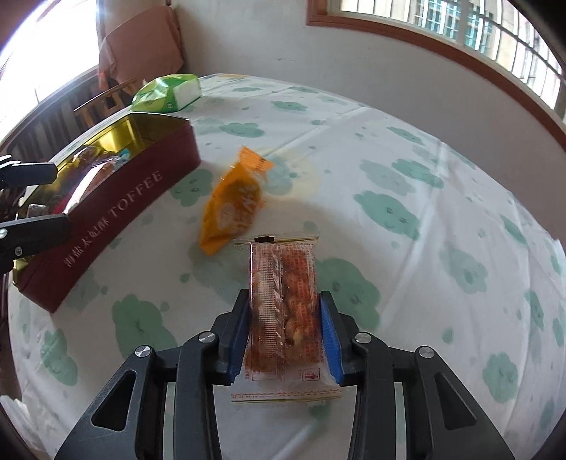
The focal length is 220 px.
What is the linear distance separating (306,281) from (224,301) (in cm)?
5.3

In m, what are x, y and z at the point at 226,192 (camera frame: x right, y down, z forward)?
(-0.036, -0.029, 0.131)

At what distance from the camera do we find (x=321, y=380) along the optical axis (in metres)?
0.093

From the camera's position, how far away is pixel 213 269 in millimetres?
141

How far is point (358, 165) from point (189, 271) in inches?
7.64

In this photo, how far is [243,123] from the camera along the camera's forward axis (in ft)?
0.900

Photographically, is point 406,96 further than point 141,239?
Yes

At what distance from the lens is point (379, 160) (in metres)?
0.226

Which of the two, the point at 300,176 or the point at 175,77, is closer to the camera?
the point at 300,176

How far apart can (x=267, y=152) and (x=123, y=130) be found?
0.233m

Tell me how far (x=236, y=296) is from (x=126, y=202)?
128 mm

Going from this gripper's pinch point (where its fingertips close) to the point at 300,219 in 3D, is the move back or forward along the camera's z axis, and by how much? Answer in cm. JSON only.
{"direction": "forward", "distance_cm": 3.9}

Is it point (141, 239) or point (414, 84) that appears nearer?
point (141, 239)

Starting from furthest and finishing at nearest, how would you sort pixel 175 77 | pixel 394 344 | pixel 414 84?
pixel 414 84, pixel 175 77, pixel 394 344

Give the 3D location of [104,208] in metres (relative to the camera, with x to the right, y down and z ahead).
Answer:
(-0.147, -0.025, 0.132)

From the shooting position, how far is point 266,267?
0.374ft

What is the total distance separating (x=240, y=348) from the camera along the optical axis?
7.7 cm

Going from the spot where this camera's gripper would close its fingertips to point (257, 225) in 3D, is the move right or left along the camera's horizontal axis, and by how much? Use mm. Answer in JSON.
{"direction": "left", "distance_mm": 21}

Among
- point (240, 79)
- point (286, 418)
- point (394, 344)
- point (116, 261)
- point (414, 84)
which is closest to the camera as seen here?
point (286, 418)

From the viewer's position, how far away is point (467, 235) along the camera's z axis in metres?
0.165

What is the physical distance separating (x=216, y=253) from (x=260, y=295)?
5.9cm

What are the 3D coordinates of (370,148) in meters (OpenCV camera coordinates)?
(0.108, -0.114, 0.242)

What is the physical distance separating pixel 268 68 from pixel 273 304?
1.495 metres

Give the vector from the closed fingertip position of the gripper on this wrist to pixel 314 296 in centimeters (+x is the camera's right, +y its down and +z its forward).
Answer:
(1.4, -0.7, -2.1)

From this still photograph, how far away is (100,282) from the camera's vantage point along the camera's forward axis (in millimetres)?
127

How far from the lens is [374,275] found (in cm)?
14.0

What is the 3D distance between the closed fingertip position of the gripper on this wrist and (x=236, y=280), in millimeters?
35
